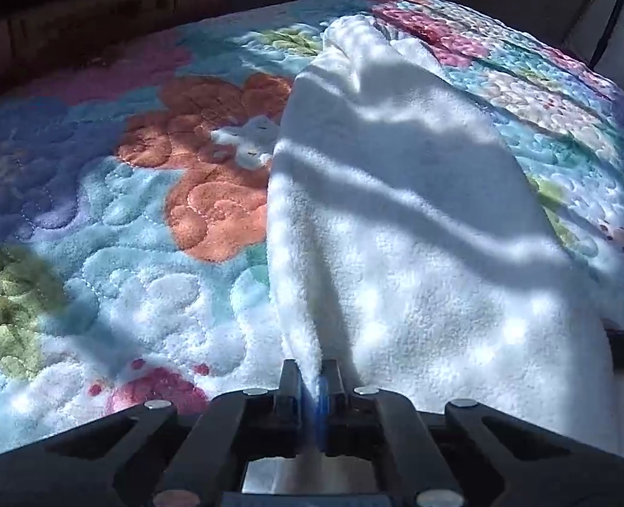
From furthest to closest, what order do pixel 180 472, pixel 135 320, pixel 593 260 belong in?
pixel 593 260 → pixel 135 320 → pixel 180 472

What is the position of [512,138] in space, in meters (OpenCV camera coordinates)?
(0.169, -0.097, 0.343)

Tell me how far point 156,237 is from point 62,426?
0.326 ft

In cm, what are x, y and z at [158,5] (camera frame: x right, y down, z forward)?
(-15.5, -25.5, 38.9)

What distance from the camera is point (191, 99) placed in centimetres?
28.6

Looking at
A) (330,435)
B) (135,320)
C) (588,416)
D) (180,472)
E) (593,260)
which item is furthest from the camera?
(593,260)

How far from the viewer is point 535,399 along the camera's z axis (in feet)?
0.49

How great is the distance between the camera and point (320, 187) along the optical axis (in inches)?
8.62

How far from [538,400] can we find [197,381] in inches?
5.16

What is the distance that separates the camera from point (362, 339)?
16.6 cm

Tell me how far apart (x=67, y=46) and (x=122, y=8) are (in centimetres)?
7.3

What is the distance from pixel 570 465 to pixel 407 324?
111mm

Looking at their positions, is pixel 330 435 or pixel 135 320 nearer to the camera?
pixel 330 435

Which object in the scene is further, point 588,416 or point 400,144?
point 400,144

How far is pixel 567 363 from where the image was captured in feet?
0.52

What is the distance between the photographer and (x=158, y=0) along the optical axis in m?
0.39

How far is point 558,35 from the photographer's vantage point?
3.127 ft

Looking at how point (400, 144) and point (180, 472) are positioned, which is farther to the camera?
point (400, 144)

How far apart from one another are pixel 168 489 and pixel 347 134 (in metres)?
0.23

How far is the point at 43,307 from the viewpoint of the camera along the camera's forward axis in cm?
16.9

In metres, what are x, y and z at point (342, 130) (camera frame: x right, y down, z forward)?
(0.018, -0.074, 0.262)

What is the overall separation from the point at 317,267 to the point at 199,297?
5.1cm

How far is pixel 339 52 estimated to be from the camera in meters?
0.35
